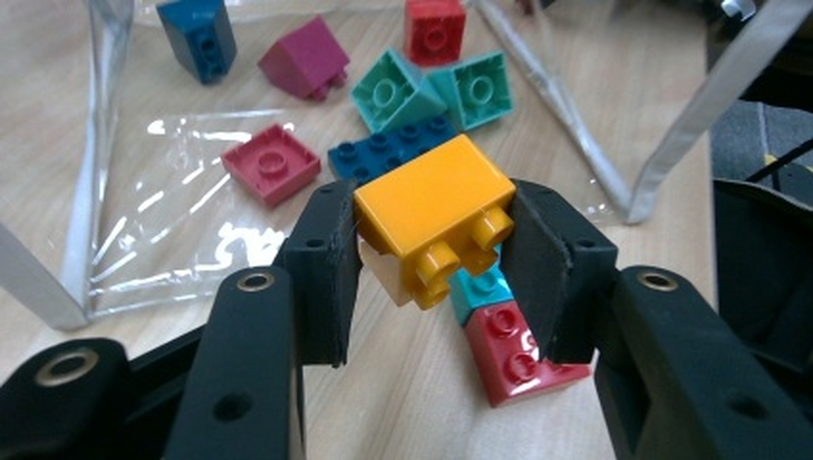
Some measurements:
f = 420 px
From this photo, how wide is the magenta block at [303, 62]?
Roughly 41 mm.
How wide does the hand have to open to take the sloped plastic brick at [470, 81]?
Roughly 34 mm.
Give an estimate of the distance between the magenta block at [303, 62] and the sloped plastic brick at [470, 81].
Roughly 86 mm.
